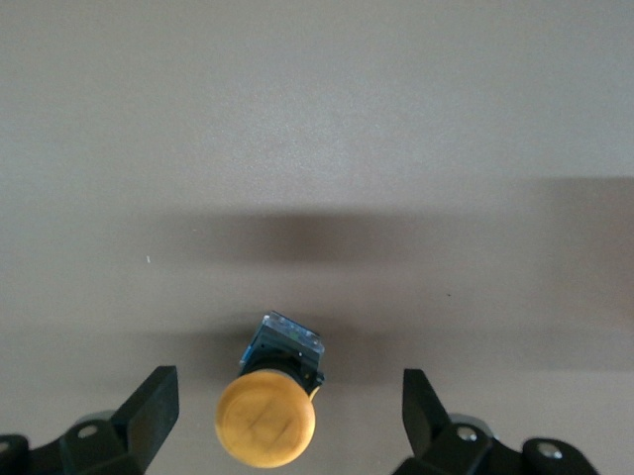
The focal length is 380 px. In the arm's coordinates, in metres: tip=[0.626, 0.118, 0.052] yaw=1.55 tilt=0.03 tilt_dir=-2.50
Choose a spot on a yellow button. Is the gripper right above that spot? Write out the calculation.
Yellow button: pixel (269, 408)
Where the gripper would land: (294, 378)
Gap right in the picture ≈ -0.007 m
Gap up in the picture ≈ -0.001 m
Picture right, in the arm's axes = (cos(yaw), sin(yaw)) = (cos(1.55), sin(1.55)) = (0.021, 1.000)
Picture up, in the arm's axes = (-sin(yaw), cos(yaw)) = (-1.000, 0.021)
Move = gap right × picture right + gap up × picture up = -0.007 × (0.021, 1.000) + (-0.001) × (-1.000, 0.021) = (0.001, -0.007) m
Goal = tip + move = (0.626, 0.118) + (0.001, -0.007) = (0.627, 0.111) m
Distance to move = √(0.001² + (-0.007)²) = 0.007 m
Lined up (within 0.02 m)? 0.007 < 0.02, so yes
